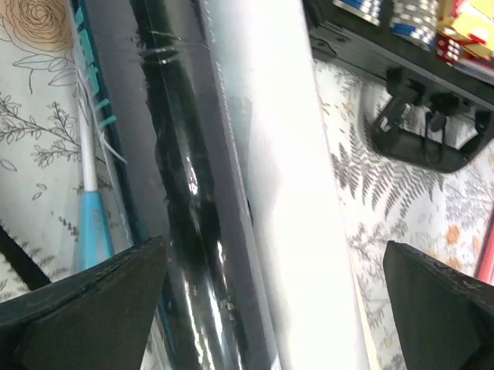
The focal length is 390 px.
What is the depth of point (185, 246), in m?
0.19
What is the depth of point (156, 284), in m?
0.14
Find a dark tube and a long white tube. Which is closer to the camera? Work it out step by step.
Dark tube: at (150, 73), depth ~ 17.3 cm
Long white tube: at (258, 31), depth ~ 20.4 cm
Compare the depths: 17.3 < 20.4
Answer: dark tube
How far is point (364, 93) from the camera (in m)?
0.33
